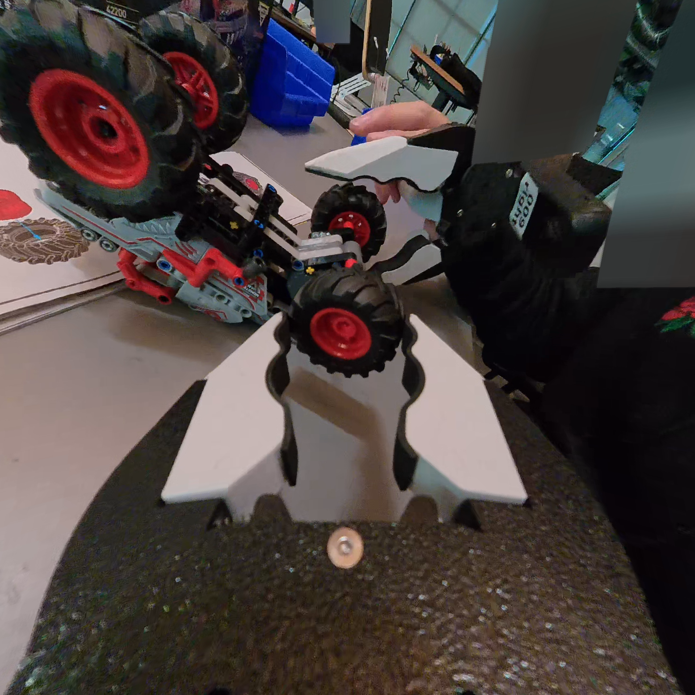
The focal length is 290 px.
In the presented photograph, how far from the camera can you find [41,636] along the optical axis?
0.144ft

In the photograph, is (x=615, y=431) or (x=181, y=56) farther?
(x=615, y=431)

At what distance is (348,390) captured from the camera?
0.21m

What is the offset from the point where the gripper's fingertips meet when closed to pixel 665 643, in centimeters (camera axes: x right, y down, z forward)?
(17.2, 17.4, 0.5)

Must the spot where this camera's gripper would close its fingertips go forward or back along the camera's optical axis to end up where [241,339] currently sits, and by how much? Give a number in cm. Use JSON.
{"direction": "forward", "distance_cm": 4.3}

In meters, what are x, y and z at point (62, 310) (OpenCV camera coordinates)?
(-0.147, -0.019, 0.150)

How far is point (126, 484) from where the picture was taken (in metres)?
0.06

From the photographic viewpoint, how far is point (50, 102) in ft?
0.30

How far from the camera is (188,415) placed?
0.263 ft

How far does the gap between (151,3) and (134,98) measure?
10.92 inches

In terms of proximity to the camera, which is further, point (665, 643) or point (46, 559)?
point (665, 643)

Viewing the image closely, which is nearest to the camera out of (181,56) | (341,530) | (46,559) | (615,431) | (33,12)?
(341,530)

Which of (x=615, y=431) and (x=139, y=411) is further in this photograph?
(x=615, y=431)

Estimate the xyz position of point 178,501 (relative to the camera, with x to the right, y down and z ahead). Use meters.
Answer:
(-0.035, 0.032, 0.061)

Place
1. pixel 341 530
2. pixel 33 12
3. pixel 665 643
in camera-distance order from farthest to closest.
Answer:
pixel 665 643 > pixel 33 12 > pixel 341 530

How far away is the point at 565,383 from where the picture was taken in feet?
0.98

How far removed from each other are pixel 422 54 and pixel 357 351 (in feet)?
10.04

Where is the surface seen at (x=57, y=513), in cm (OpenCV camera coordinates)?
(-10.6, 6.1, 10.7)

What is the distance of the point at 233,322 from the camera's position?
19.0 cm

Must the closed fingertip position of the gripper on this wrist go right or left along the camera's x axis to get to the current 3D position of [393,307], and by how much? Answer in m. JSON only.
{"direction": "right", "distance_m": 0.020}

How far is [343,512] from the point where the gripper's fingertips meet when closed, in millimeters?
104

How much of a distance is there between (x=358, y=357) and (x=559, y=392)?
0.887ft

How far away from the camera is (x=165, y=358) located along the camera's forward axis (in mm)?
162

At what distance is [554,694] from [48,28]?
0.17m

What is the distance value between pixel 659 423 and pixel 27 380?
0.37 metres

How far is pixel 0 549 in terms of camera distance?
3.78 inches

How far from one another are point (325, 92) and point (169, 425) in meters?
0.74
